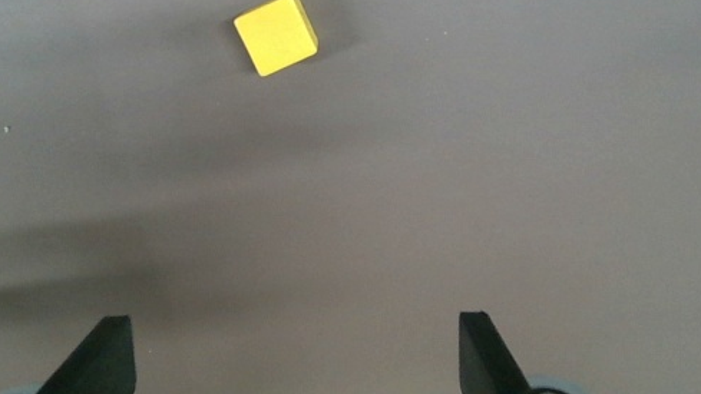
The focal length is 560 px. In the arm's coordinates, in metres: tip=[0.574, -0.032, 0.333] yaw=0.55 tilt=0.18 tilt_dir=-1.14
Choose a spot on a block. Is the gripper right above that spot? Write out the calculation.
Block: pixel (274, 33)
Spot straight below the gripper: (324, 79)
Gap right in the image ≈ -0.037 m
Gap up in the image ≈ 0.046 m
Image right, in the arm's axes = (cos(yaw), sin(yaw)) = (cos(0.55), sin(0.55)) = (0.853, 0.523)
Image up, in the arm's axes = (-sin(yaw), cos(yaw)) = (-0.523, 0.853)
Move = gap right · image right + gap up · image up = -0.037 · (0.853, 0.523) + 0.046 · (-0.523, 0.853) = (-0.056, 0.020) m
New position = tip + move = (0.574, -0.032) + (-0.056, 0.020) = (0.518, -0.012) m
Length of the move = √((-0.056)² + 0.020²) = 0.059 m
Lined up (within 0.02 m)? 0.059 ≥ 0.02, so no
